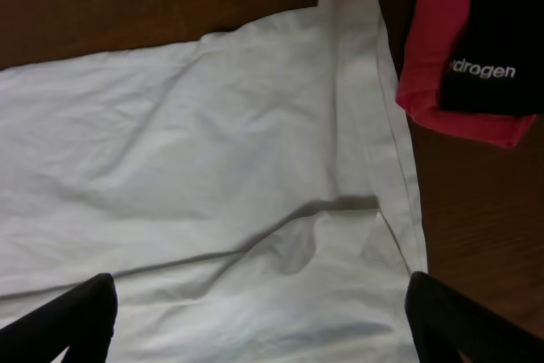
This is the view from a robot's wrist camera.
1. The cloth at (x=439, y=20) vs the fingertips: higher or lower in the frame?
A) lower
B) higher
B
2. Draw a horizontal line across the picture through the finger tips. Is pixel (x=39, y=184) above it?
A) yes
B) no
A
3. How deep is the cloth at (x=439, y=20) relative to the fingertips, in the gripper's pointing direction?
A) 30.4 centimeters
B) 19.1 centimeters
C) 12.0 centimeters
B
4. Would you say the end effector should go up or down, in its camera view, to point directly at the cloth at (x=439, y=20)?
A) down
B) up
B
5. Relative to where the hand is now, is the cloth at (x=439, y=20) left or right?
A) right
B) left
A
